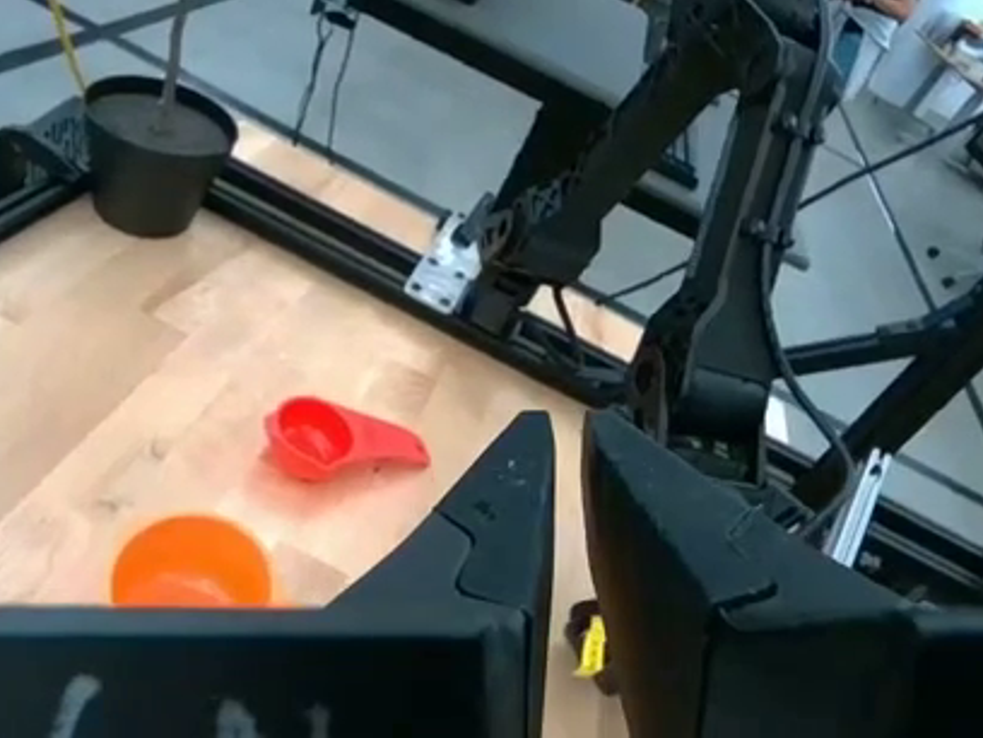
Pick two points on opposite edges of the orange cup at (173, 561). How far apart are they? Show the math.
True size ≈ 7.6 cm
Edge pixels: (116, 561), (266, 561)
Size in pixels = 266 − 116 = 150 px
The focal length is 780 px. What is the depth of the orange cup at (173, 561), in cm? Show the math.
Distance from the camera = focal length × true size / size in pixels = 780 × 7.6 / 150 = 39.5 cm
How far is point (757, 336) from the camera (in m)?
0.444
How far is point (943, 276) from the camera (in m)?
3.968
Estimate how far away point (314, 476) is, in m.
0.536
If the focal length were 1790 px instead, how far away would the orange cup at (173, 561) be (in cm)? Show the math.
Distance from the camera = focal length × true size / size in pixels = 1790 × 7.6 / 150 = 90.7 cm
